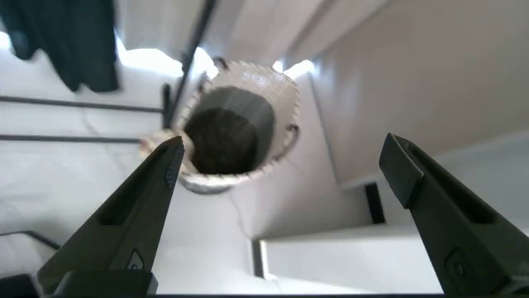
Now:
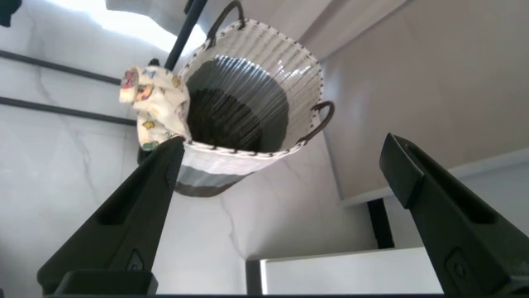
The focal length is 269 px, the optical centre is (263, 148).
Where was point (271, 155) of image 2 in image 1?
[249, 177]
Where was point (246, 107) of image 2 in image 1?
[243, 119]
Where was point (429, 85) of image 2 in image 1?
[409, 82]
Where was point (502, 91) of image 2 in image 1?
[469, 89]
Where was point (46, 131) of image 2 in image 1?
[94, 157]
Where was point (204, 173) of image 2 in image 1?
[206, 185]
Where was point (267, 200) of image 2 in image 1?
[268, 191]
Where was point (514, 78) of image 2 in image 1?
[479, 77]
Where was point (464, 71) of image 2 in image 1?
[439, 69]
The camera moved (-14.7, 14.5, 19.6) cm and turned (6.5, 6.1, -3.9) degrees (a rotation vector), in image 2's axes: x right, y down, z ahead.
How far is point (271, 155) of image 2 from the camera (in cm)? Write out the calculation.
In image 1: (249, 177)
Lens distortion: small
Without the rotation = (249, 177) rotated by (-6.5, -6.1, 3.9) degrees = (216, 207)
Parallax in x = 216 - 271 = -55 px
Pixels from centre = 216 - 263 = -47 px
Depth = (focal length * move right - pixels from centre * move ahead) / parallax = (269 * (-14.7) - (-47) * 19.6) / (-55) = (-3954.3 - (-921.2)) / (-55) = -3033.1 / (-55) = 55.1 cm
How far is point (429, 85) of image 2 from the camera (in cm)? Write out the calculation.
In image 1: (409, 82)
Lens distortion: small
Without the rotation = (409, 82) rotated by (-6.5, -6.1, 3.9) degrees = (374, 124)
Parallax in x = 374 - 429 = -55 px
Pixels from centre = 374 - 263 = 111 px
Depth = (focal length * move right - pixels from centre * move ahead) / parallax = (269 * (-14.7) - 111 * 19.6) / (-55) = (-3954.3 - 2175.6) / (-55) = -6129.9 / (-55) = 111.5 cm
